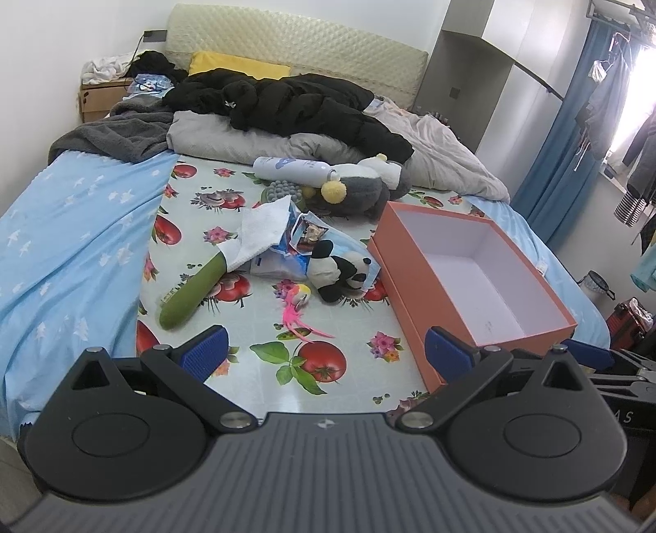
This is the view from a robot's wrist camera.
Q1. How far does the camera sit from the point at (213, 61), in meters? No need to be exact. Return JSON.
A1. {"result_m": 1.5}

Q2. Quick one: depth of the point at (447, 14), in meters? No need to be exact. Return JSON.
A2. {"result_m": 1.6}

Q3. How far off is the point at (532, 57) from whoever took this picture, in meters? No need to be exact. Return JSON.
A3. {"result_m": 1.5}

Q4. Measure the straight-line distance from the point at (315, 28) to the point at (181, 126). In meters, please. No need to be exact. Return JSON.
A4. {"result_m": 1.5}

Q5. Going by depth from the camera, is the point at (181, 126) the nearer one relative to the point at (315, 28)? Return JSON.
A5. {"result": true}

